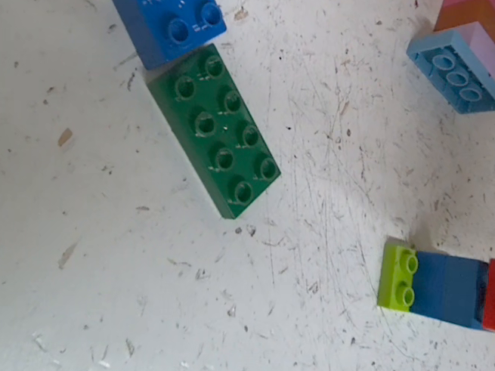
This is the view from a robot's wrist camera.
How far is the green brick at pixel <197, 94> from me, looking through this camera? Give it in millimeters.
The depth is 204 millimeters.

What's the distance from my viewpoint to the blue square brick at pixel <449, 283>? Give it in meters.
Its depth is about 0.264 meters.

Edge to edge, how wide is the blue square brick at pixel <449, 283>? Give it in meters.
Best guess: 0.038 meters.

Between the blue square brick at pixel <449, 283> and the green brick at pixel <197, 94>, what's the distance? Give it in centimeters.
Straight line: 16.3 centimeters.

